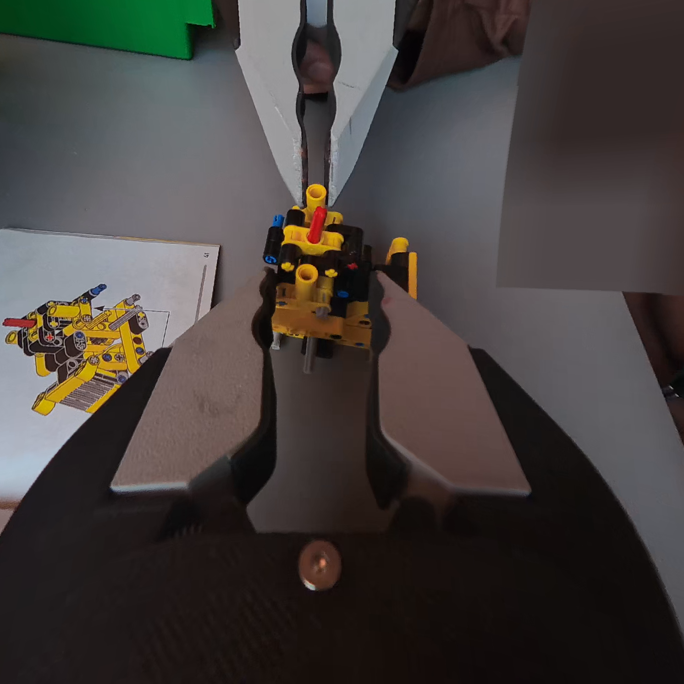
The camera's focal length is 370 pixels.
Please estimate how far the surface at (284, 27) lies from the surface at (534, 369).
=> Approximately 196 millimetres.
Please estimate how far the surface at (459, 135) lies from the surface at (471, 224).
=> Approximately 79 millimetres.
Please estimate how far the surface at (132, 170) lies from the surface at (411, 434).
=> Approximately 207 millimetres.
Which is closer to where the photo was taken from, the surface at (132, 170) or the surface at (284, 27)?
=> The surface at (284, 27).
